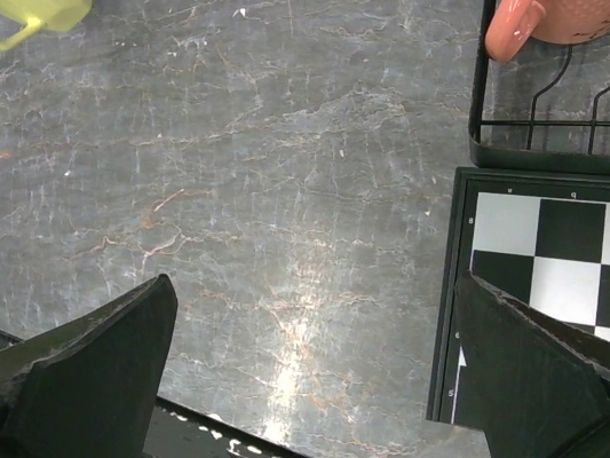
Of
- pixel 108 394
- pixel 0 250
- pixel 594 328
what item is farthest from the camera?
pixel 0 250

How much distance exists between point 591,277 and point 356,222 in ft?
0.52

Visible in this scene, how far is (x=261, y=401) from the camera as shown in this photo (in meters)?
0.38

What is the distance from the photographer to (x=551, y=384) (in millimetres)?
87

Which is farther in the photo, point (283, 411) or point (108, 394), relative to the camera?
point (283, 411)

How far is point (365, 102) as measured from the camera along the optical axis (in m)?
0.38

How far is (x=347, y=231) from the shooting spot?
36.9 cm

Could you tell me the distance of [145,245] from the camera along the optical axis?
1.412 ft

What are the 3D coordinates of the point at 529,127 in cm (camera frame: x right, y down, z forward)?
(14.5, -6.5, 31.4)

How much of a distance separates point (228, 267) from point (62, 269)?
0.17 meters

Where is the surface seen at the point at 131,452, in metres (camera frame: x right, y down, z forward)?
(-0.040, 0.052, 0.115)

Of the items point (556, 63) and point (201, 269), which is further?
point (201, 269)

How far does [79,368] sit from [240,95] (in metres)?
0.35

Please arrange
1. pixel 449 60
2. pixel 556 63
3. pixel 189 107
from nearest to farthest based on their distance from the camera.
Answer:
1. pixel 556 63
2. pixel 449 60
3. pixel 189 107

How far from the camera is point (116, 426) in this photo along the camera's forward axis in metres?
0.11

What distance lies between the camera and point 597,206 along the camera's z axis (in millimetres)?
279

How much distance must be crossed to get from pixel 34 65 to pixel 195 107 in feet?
0.66

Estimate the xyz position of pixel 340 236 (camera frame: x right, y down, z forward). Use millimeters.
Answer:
(27, 6, 370)

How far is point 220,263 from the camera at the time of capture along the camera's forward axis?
0.40 meters

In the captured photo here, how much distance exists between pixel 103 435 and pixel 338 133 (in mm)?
309

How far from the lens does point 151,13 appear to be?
1.503ft

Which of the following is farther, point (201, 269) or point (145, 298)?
point (201, 269)

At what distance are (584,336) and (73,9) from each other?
1.492ft
